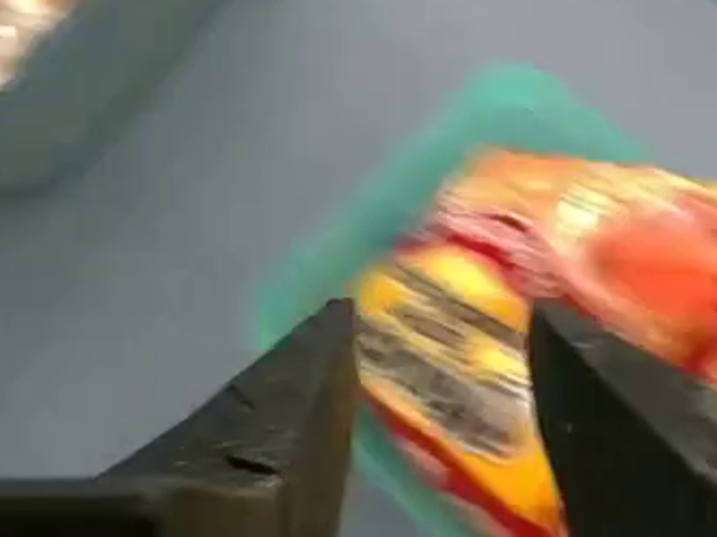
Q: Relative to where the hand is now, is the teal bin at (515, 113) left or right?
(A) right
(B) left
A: A
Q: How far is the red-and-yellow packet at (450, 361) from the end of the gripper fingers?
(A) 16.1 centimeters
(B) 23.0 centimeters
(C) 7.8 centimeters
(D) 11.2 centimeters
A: C
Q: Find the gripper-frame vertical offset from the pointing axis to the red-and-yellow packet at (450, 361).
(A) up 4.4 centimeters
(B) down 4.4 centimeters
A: B
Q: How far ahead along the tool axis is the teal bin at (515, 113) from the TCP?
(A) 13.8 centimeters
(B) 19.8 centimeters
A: A
